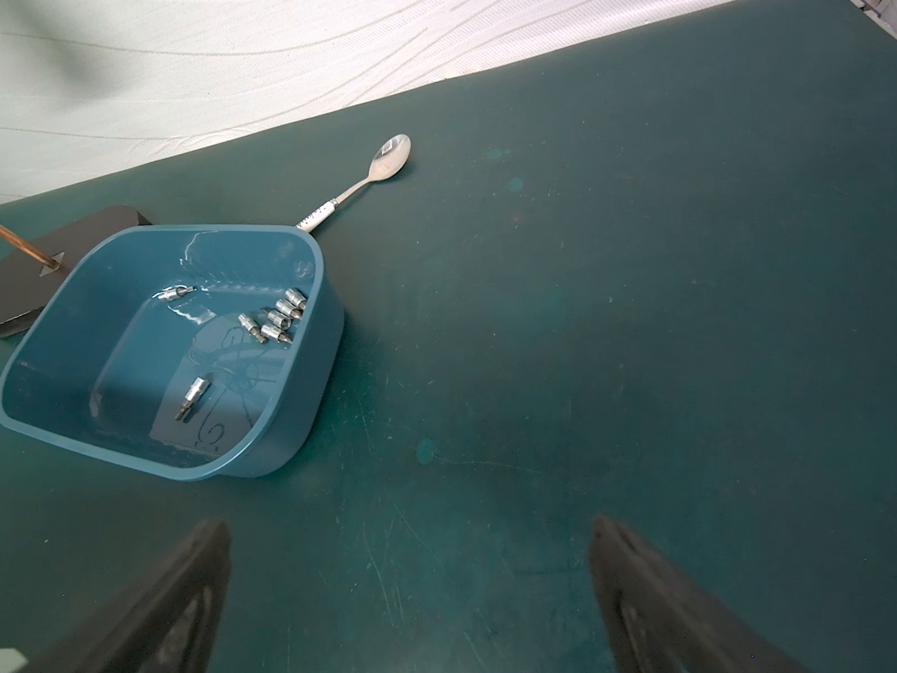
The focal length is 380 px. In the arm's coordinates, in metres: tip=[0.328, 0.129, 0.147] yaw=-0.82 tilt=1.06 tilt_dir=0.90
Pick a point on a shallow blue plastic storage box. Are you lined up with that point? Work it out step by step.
Shallow blue plastic storage box: pixel (112, 354)
Spot straight below the gripper: (463, 572)
Offset right in the picture ~ -0.300 m
Offset up in the picture ~ 0.159 m
Picture right, in the arm's axes = (cos(yaw), sin(yaw)) = (cos(-0.82), sin(-0.82)) = (0.682, -0.731)
Picture up, in the arm's axes = (-sin(yaw), cos(yaw)) = (0.731, 0.682)
Move = offset right * picture right + offset up * picture up = -0.300 * (0.682, -0.731) + 0.159 * (0.731, 0.682) = (-0.088, 0.328) m
Target = tip + move = (0.328, 0.129) + (-0.088, 0.328) = (0.240, 0.457) m
Distance to move = sqrt((-0.088)**2 + 0.328**2) = 0.340 m
Lined up (within 0.02 m)? 0.340 >= 0.02, so no
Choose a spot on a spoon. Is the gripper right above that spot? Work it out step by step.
Spoon: pixel (389, 160)
Spot straight below the gripper: (463, 572)
Offset right in the picture ~ -0.040 m
Offset up in the picture ~ 0.326 m
Picture right, in the arm's axes = (cos(yaw), sin(yaw)) = (cos(-0.82), sin(-0.82)) = (0.682, -0.731)
Picture up, in the arm's axes = (-sin(yaw), cos(yaw)) = (0.731, 0.682)
Move = offset right * picture right + offset up * picture up = -0.040 * (0.682, -0.731) + 0.326 * (0.731, 0.682) = (0.211, 0.252) m
Target = tip + move = (0.328, 0.129) + (0.211, 0.252) = (0.539, 0.381) m
Distance to move = sqrt(0.211**2 + 0.252**2) = 0.329 m
Lined up (within 0.02 m)? 0.329 >= 0.02, so no
